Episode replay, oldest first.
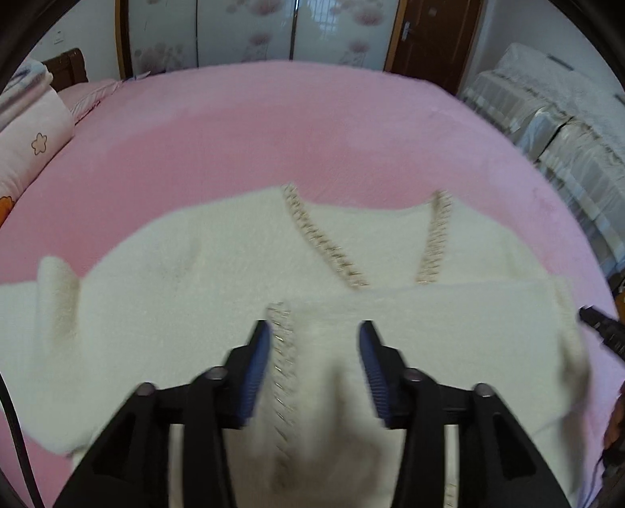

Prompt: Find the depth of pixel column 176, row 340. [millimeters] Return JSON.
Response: {"answer_mm": 153}

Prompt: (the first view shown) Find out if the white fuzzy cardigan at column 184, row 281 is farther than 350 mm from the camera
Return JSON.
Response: {"answer": false}

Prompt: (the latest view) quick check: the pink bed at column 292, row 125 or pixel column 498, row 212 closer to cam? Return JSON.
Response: {"answer": "pixel column 498, row 212"}

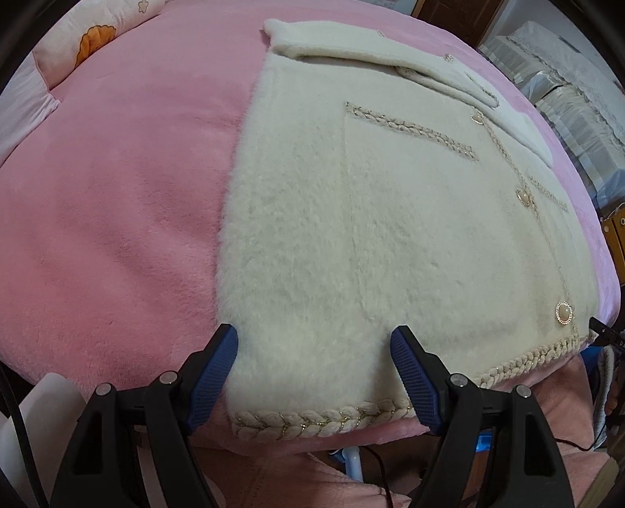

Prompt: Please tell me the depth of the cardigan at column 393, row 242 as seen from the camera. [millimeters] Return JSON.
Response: {"answer_mm": 126}

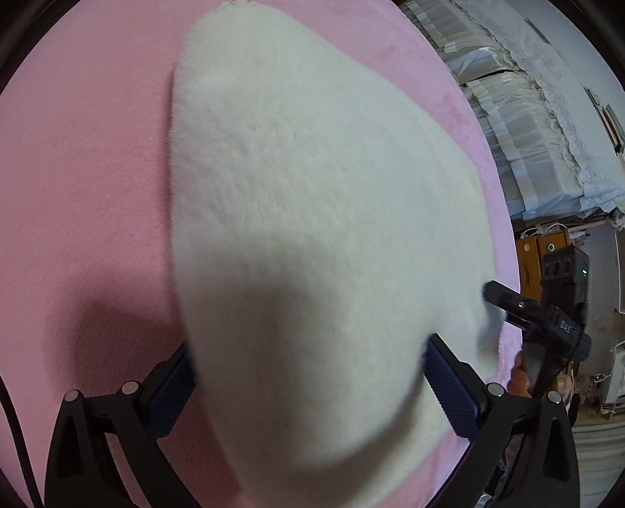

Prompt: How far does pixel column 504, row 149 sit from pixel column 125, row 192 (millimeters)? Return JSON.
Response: {"answer_mm": 1200}

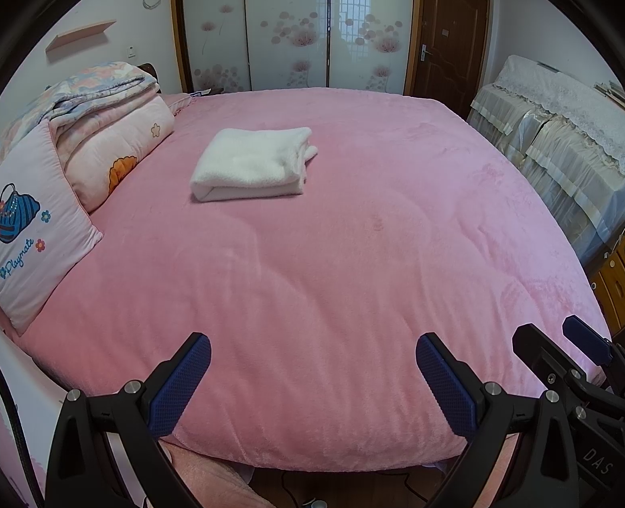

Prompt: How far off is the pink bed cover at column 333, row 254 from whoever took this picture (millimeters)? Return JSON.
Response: {"answer_mm": 458}

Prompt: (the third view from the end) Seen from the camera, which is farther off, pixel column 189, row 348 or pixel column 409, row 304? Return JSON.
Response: {"answer": "pixel column 409, row 304"}

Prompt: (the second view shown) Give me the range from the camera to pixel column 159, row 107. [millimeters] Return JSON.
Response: {"answer_mm": 144}

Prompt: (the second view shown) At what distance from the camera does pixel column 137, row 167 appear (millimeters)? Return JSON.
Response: {"answer_mm": 120}

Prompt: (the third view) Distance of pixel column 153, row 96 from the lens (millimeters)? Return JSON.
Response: {"answer_mm": 134}

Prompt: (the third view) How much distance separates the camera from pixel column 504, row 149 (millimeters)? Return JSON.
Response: {"answer_mm": 746}

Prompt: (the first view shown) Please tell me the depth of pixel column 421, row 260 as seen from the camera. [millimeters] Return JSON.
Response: {"answer_mm": 218}

